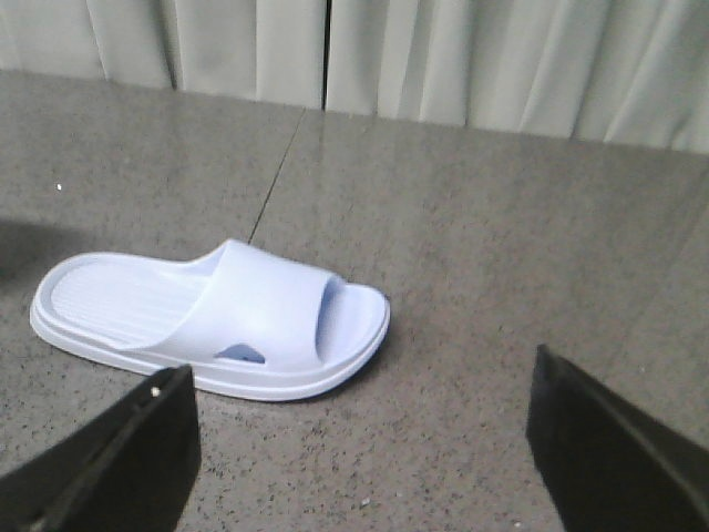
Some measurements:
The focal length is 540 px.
farther from viewpoint the point at x=318, y=382 vs the point at x=616, y=151	the point at x=616, y=151
nearer item, the point at x=105, y=272 vs the point at x=444, y=42	the point at x=105, y=272
the point at x=156, y=438 z-depth	3.8 inches
lens-to-point at x=564, y=196 distance	23.3 inches
point-to-point distance the point at x=104, y=305–the point at x=318, y=382	6.1 inches
distance between the point at x=564, y=196 and the point at x=616, y=151	6.4 inches
